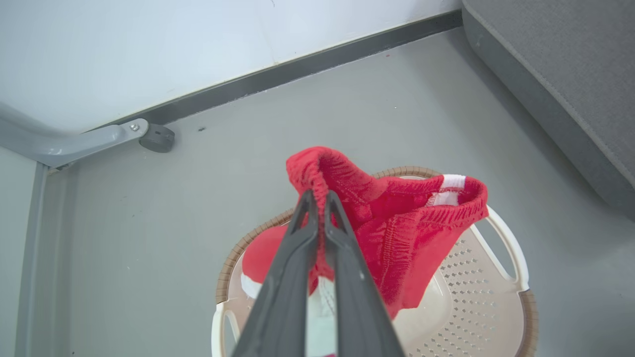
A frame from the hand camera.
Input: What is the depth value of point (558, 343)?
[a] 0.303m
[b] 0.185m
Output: a
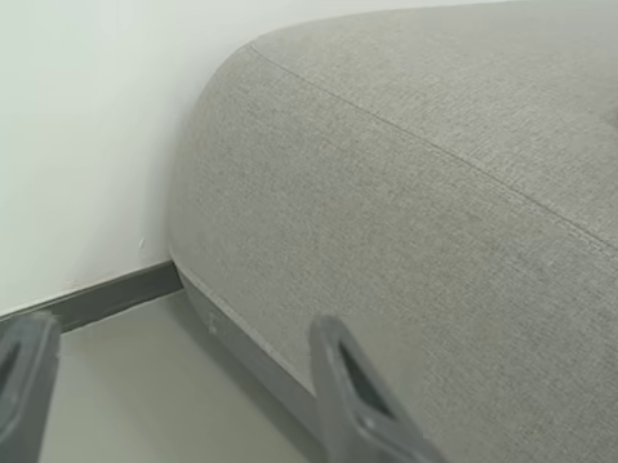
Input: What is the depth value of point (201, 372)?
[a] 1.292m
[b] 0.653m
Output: b
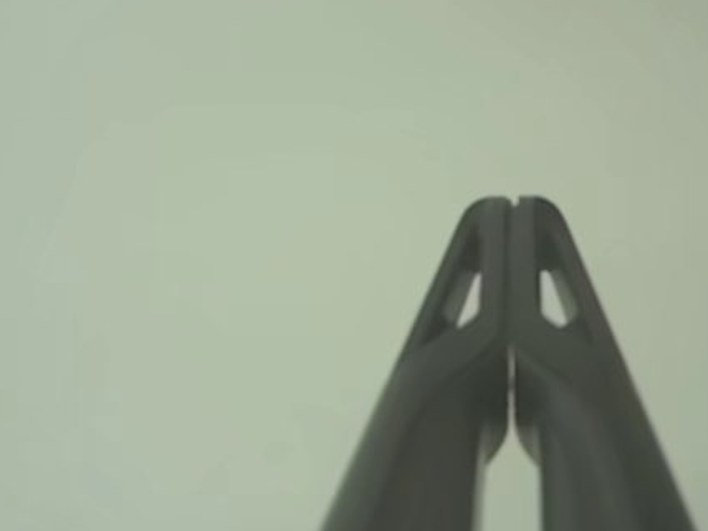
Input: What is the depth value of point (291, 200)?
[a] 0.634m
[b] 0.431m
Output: a
